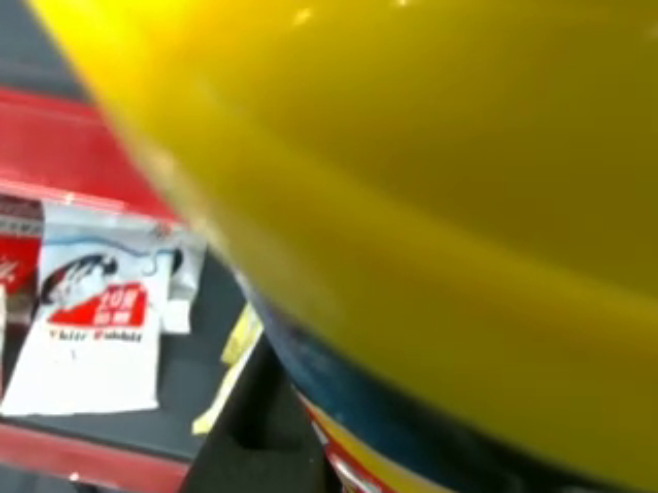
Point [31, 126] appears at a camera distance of 26 cm.
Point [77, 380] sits 63 cm from the camera.
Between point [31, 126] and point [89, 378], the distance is 43 cm.
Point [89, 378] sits 64 cm from the camera.
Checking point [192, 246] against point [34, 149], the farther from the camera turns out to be point [192, 246].
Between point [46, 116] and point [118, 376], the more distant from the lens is point [118, 376].
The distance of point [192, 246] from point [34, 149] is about 44 cm.
